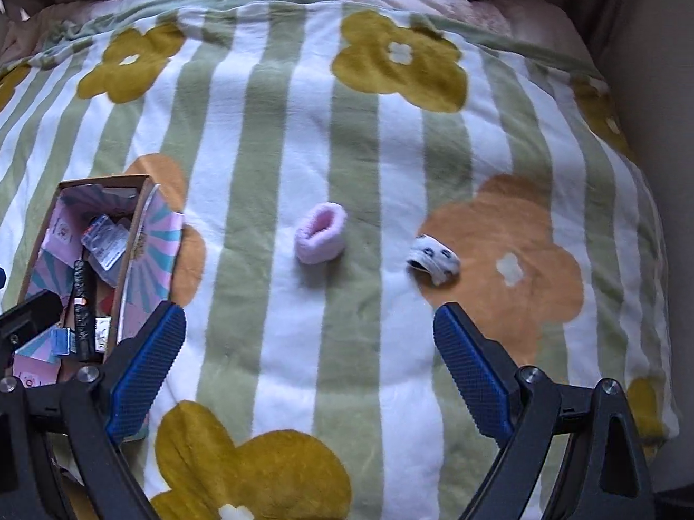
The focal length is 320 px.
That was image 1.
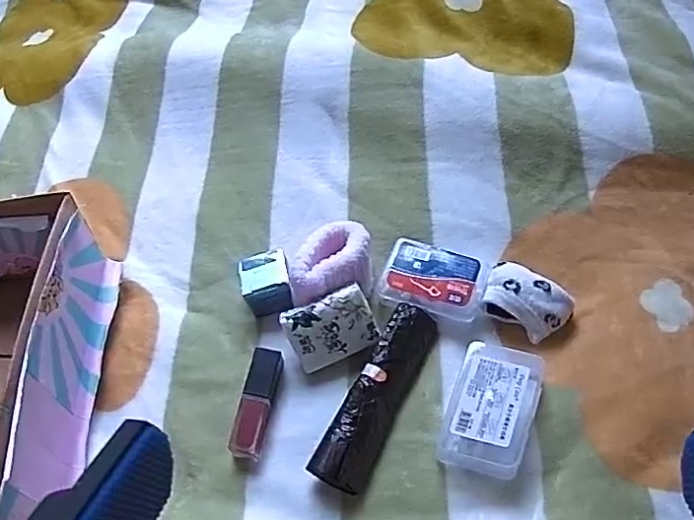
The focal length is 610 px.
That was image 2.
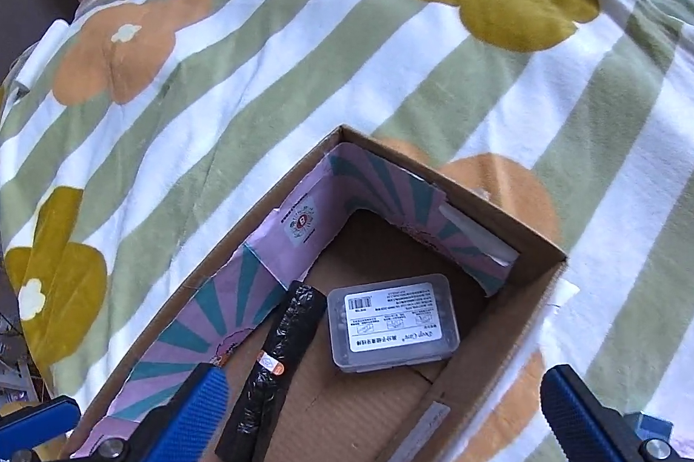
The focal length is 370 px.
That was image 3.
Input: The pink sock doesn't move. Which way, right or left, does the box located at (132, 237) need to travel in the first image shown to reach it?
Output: Right
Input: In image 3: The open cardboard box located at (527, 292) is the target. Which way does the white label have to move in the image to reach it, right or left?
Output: Right
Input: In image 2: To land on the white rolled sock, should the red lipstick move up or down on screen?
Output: Up
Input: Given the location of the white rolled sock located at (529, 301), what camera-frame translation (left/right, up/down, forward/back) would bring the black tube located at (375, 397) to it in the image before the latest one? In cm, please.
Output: 11.2cm right / 6.4cm up / 3.8cm forward
